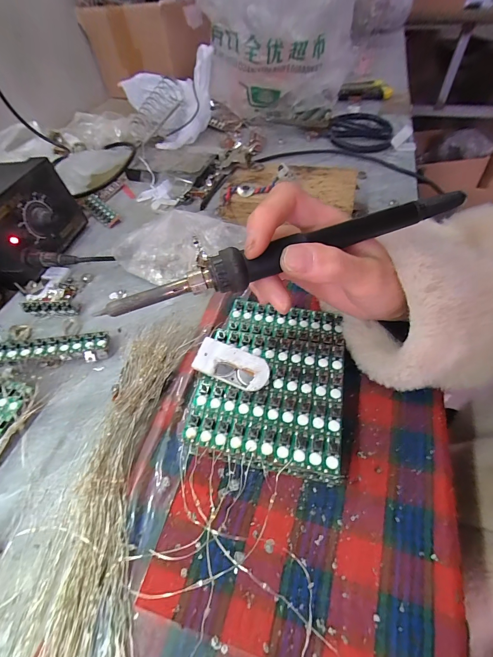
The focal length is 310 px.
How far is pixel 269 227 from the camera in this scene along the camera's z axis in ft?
0.506

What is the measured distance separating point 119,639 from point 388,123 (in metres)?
0.682

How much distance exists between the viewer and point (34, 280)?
0.320 metres

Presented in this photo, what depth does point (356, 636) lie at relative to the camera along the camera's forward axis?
0.513 feet

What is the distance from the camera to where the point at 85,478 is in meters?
0.190

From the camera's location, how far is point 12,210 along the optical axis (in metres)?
0.294

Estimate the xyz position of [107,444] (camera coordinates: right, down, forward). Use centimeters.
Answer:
(-9.1, 7.6, 20.3)

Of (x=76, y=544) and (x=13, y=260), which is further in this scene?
(x=13, y=260)

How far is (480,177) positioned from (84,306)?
1.832 m

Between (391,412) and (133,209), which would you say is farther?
(133,209)

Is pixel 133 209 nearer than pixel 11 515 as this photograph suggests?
No

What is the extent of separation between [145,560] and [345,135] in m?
0.580

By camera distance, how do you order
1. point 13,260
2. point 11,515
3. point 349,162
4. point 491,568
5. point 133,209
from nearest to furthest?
1. point 11,515
2. point 491,568
3. point 13,260
4. point 133,209
5. point 349,162

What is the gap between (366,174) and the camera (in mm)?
434

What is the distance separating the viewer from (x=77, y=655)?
0.502 ft

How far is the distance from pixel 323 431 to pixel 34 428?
0.693 feet

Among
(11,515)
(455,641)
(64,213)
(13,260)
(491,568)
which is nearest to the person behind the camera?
(455,641)

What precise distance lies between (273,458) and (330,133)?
1.694 feet

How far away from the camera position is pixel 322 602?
0.541 ft

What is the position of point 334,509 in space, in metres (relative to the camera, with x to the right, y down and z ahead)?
(0.054, 0.110, 0.189)

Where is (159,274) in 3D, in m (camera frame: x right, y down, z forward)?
(-0.089, -0.056, 0.320)

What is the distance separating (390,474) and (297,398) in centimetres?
7.6

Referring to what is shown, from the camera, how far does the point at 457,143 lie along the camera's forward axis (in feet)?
4.992
